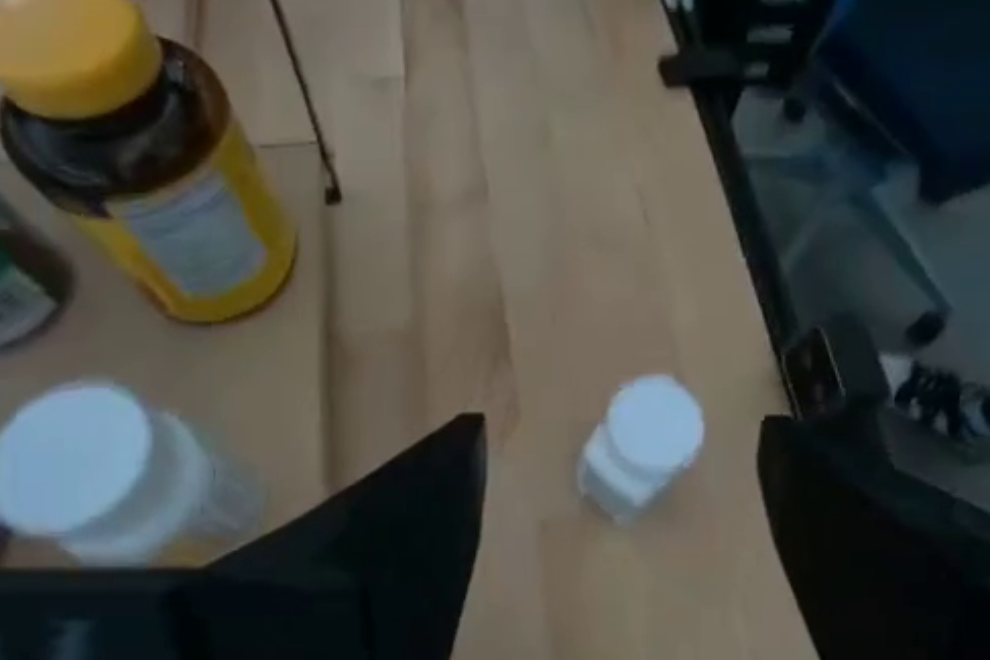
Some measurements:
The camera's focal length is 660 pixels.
Q1. If the white cap @ (653, 419) were pulled directly toward the round yellow cap @ (66, 43), would it move to the left or right in the image?
A1. Left.

Q2. To crop away whatever lies beyond the round yellow cap @ (66, 43), on the side opposite the white cap @ (653, 419), which edge of the image would you trim, left or right?
A2. Left.

Q3. Suppose the gripper picks items starting from the bottom of the frame and working up. Which of the white cap @ (653, 419) or the round yellow cap @ (66, 43) does it pick second?
A3. The round yellow cap.

